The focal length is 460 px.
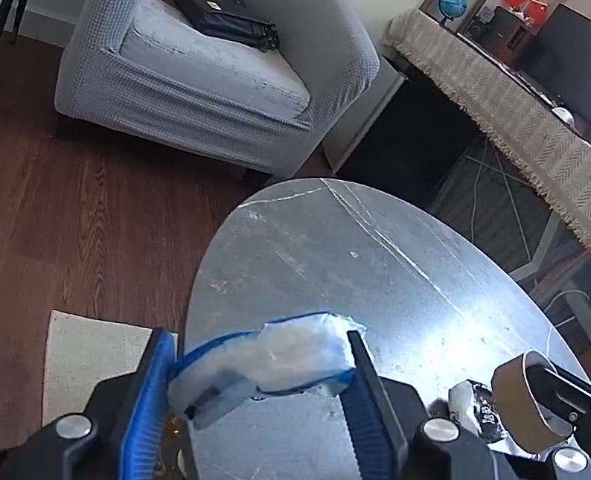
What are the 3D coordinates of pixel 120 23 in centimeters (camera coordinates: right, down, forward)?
(-35.1, -44.5, 81.4)

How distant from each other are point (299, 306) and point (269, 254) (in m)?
0.04

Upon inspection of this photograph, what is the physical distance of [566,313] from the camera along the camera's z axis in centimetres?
117.1

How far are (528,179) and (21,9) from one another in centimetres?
160.0

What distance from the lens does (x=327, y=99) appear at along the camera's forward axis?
110.7 centimetres

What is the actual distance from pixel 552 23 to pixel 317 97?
1203mm

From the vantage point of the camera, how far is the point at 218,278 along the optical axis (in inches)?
9.72

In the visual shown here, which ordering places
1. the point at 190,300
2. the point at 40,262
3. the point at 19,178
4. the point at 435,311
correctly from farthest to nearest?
the point at 19,178 > the point at 40,262 > the point at 435,311 > the point at 190,300

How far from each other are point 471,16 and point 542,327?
1.59 metres

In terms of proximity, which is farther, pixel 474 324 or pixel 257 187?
pixel 257 187

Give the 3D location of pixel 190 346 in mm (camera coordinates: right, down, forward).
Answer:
(-48, 50, 204)

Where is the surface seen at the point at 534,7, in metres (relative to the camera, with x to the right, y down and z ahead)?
(1.032, -0.961, 1.560)

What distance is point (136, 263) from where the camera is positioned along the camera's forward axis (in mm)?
913

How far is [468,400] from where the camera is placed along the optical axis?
0.26m

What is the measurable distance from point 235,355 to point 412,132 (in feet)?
5.52

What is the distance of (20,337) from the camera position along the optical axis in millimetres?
647

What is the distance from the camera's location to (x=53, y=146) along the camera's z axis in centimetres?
100.0

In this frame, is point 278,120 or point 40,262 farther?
point 278,120

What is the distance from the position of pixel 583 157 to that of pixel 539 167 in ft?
0.44

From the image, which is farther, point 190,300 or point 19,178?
point 19,178

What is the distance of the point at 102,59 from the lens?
33.79 inches

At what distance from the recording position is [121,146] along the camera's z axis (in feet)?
3.77

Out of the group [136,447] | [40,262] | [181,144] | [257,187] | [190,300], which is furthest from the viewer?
[257,187]
